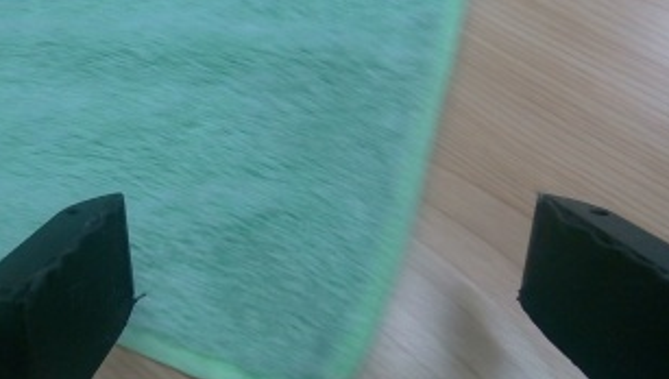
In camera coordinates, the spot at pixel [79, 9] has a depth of 17.0 centimeters.
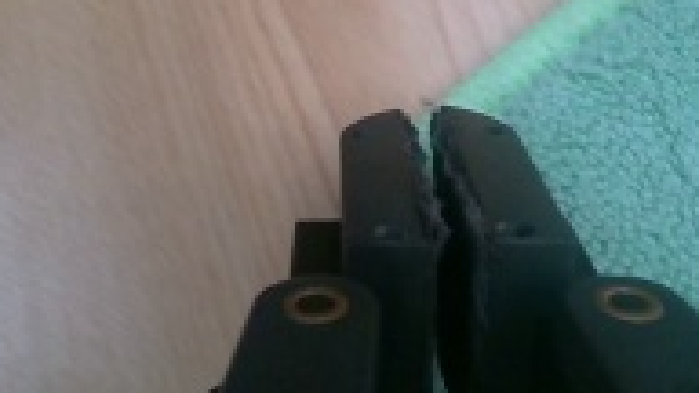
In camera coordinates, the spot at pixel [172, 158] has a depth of 12.0 centimeters.
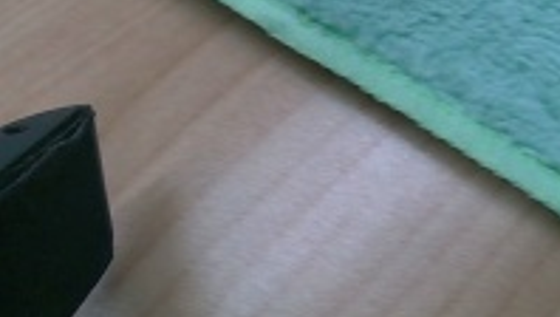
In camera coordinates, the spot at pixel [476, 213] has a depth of 9.8 centimeters.
